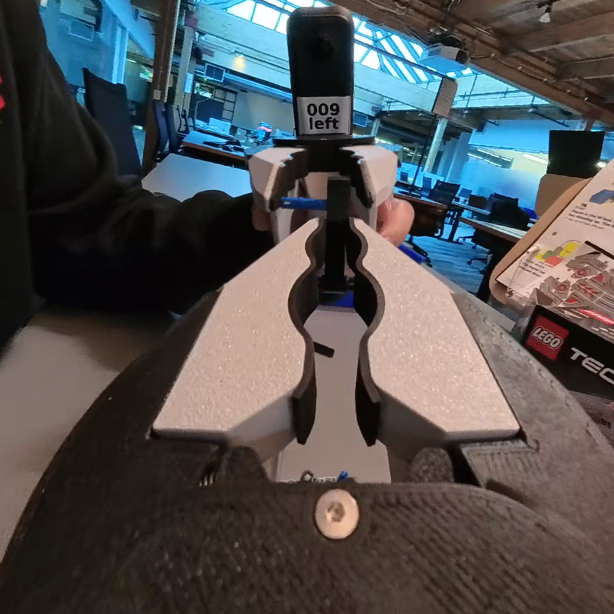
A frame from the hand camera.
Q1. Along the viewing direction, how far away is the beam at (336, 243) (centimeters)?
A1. 13.8cm

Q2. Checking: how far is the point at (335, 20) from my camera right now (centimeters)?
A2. 21.2cm

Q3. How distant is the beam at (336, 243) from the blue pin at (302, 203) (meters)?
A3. 0.024m

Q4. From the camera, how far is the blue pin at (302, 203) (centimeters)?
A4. 14.9cm

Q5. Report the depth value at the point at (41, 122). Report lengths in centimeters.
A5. 30.7cm

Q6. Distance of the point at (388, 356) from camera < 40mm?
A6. No

